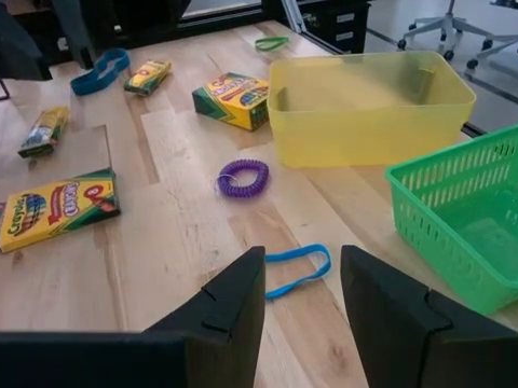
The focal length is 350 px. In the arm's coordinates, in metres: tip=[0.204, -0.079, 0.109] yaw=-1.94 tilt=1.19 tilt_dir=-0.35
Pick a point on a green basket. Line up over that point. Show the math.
Green basket: at (503, 204)
Spot straight below the gripper: below the image
Gap right in the image ≈ 0.182 m
Gap up in the image ≈ 0.151 m
Image right, in the arm's axes = (cos(yaw), sin(yaw)) = (cos(-1.94), sin(-1.94)) = (-0.361, -0.933)
Image up, in the arm's axes = (-sin(yaw), cos(yaw)) = (0.933, -0.361)
Move = gap right × image right + gap up × image up = 0.182 × (-0.361, -0.933) + 0.151 × (0.933, -0.361) = (0.075, -0.224) m
Goal = tip + move = (0.204, -0.079) + (0.075, -0.224) = (0.279, -0.303) m
Distance to move = √(0.075² + (-0.224)²) = 0.236 m
Lined up before moving (within 0.02 m)? 0.236 ≥ 0.02, so no
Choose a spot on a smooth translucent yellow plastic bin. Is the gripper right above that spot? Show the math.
Smooth translucent yellow plastic bin: at (367, 120)
Spot straight below the gripper: below the image
Gap right in the image ≈ 0.069 m
Gap up in the image ≈ 0.207 m
Image right, in the arm's axes = (cos(yaw), sin(yaw)) = (cos(-1.94), sin(-1.94)) = (-0.361, -0.933)
Image up, in the arm's axes = (-sin(yaw), cos(yaw)) = (0.933, -0.361)
Move = gap right × image right + gap up × image up = 0.069 × (-0.361, -0.933) + 0.207 × (0.933, -0.361) = (0.168, -0.139) m
Goal = tip + move = (0.204, -0.079) + (0.168, -0.139) = (0.372, -0.218) m
Distance to move = √(0.168² + (-0.139)²) = 0.218 m
Lined up (within 0.02 m)? 0.218 ≥ 0.02, so no
